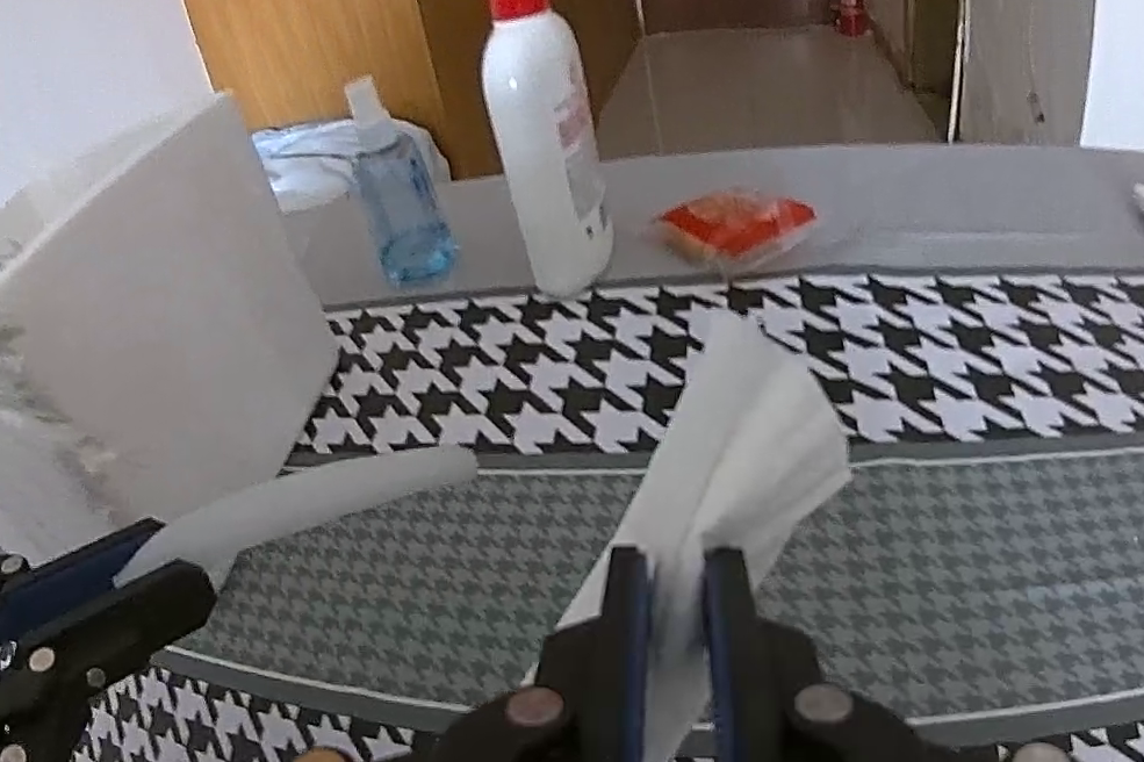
Q: If a caption for this image read 'the folded white tissue is on the left, the small blue spray bottle @ (403, 196) is on the right', would the caption contain an error?
A: yes
Q: Which of the folded white tissue or the white pump bottle @ (547, 150) leaves more empty space between itself and the top of the image?
A: the folded white tissue
Q: Looking from the camera, should the label 'the white pump bottle @ (547, 150) is on the left of the folded white tissue' be rejected?
A: no
Q: A rope from the camera is just long enough to reach the white pump bottle @ (547, 150). Would it reach the folded white tissue too?
A: yes
Q: Would the camera flash's light be stronger by the time it reached the orange snack packet @ (739, 220) than at the folded white tissue?
A: no
Q: Looking from the camera, where would a wedge on the orange snack packet @ (739, 220) stop it from drifting sideways into the white pump bottle @ (547, 150), right or left?
A: left
